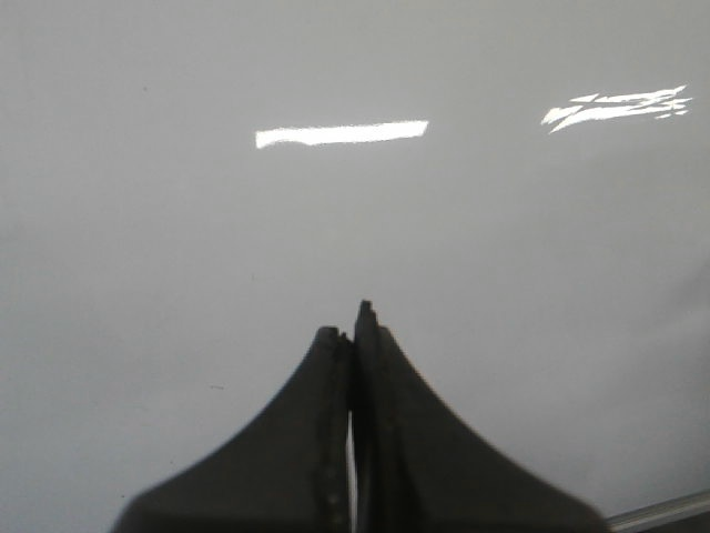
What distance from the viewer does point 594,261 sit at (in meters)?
0.390

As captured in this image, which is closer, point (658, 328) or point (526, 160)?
point (526, 160)

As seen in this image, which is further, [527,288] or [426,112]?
[527,288]

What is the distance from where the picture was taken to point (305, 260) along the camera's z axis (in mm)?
345

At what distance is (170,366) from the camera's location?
0.333 m

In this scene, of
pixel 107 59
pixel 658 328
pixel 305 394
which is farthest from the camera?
pixel 658 328

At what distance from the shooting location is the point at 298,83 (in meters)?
0.332

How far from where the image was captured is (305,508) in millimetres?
55

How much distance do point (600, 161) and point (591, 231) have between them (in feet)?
0.161

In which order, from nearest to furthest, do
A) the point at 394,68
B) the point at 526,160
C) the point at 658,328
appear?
the point at 394,68 < the point at 526,160 < the point at 658,328

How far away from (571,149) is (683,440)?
0.822ft

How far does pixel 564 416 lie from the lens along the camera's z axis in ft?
1.317

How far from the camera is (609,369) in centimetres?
40.4

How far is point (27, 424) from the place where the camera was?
317 mm

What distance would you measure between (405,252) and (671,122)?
0.706 feet

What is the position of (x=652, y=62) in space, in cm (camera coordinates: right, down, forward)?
(20.7, -12.5, 38.2)

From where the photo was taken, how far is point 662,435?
16.71 inches

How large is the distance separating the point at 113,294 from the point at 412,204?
0.191m

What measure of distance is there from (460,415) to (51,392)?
26.1 cm

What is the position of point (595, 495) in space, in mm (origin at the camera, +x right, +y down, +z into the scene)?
(183, 194, 419)

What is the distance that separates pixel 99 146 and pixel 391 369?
271mm

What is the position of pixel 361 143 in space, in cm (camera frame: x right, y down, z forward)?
(0.3, -6.2, 34.5)

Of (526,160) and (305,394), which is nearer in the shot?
(305,394)
